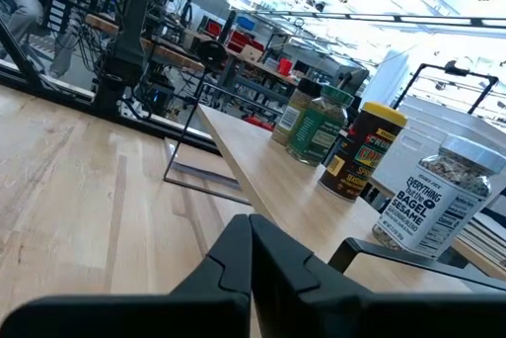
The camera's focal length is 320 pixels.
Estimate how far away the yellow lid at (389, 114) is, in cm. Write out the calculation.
True span ≈ 4.8 cm
Edges: (365, 103), (406, 122)
Span in the image = √((406 − 365)² + (122 − 103)²) = 45 px
Distance = focal length × true span / span in the image = 320 × 4.8 / 45 = 34.1 cm
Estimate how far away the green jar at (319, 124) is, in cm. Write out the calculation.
True span ≈ 5.3 cm
Edges: (303, 114), (336, 134)
Span in the image = √((336 − 303)² + (134 − 114)²) = 39 px
Distance = focal length × true span / span in the image = 320 × 5.3 / 39 = 43.5 cm
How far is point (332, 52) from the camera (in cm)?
484.3
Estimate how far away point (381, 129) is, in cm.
35.0
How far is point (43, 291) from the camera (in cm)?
27.6
